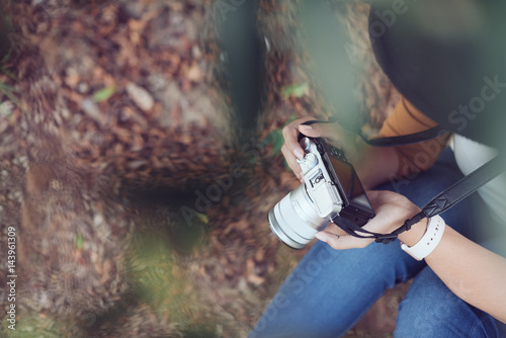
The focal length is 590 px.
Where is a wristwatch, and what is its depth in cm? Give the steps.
Pixel: (427, 239)
Endpoints: (412, 256), (443, 220)
Size in the image = sqrt((443 - 412)^2 + (256 - 220)^2) = 48 px
True size: about 5.2 cm
Depth = focal length * true size / size in the image = 590 * 5.2 / 48 = 63.9 cm
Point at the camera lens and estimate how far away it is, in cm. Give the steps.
Pixel: (296, 219)
Endpoints: (296, 188), (296, 248)
Size in the image = 248 - 188 = 60 px
True size: about 6.9 cm
Depth = focal length * true size / size in the image = 590 * 6.9 / 60 = 67.8 cm
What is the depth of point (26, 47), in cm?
88.0
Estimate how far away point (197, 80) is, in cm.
86.3
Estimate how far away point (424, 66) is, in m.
0.545
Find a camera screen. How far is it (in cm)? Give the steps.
Pixel: (349, 181)
Endpoints: (329, 154), (369, 207)
Size in the image = sqrt((369 - 329)^2 + (207 - 154)^2) = 66 px
True size: about 7.4 cm
Depth = focal length * true size / size in the image = 590 * 7.4 / 66 = 66.2 cm
